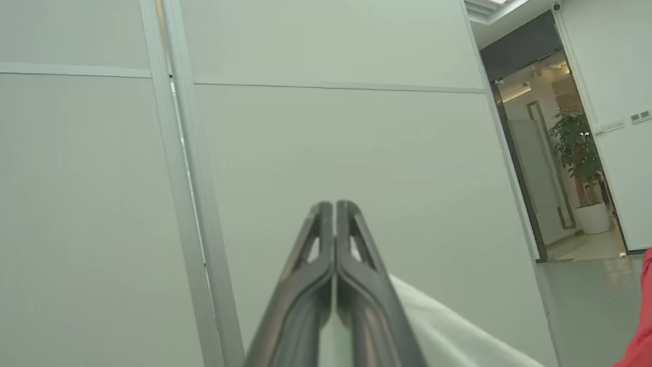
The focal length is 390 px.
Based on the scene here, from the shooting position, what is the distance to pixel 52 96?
22.41 inches

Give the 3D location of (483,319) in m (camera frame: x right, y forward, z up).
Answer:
(0.415, 0.997, -0.358)

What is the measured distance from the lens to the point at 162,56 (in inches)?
26.54

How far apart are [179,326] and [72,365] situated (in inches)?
6.26

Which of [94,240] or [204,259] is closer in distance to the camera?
[94,240]

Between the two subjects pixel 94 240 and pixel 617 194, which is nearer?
pixel 94 240

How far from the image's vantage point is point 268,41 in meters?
0.810

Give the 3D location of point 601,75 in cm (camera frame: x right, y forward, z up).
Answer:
(262.7, 365.4, 102.9)

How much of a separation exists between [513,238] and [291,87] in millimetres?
798

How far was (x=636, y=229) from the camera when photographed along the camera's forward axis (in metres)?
3.634

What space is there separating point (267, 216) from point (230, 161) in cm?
12.4

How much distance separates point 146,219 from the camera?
2.056ft

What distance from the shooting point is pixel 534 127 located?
4084 millimetres

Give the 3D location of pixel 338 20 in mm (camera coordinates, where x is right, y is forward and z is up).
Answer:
(32, 935, 392)

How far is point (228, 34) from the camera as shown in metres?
0.761

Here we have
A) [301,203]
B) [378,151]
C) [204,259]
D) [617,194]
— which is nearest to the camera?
[204,259]

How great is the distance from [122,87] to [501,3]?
4.237 metres

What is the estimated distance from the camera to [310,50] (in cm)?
86.8

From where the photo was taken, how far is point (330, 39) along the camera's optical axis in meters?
0.907

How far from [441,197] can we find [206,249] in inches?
24.57

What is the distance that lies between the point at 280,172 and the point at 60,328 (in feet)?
1.448

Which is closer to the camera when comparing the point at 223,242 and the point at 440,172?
the point at 223,242

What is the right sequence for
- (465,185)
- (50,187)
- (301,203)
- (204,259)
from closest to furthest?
(50,187) → (204,259) → (301,203) → (465,185)
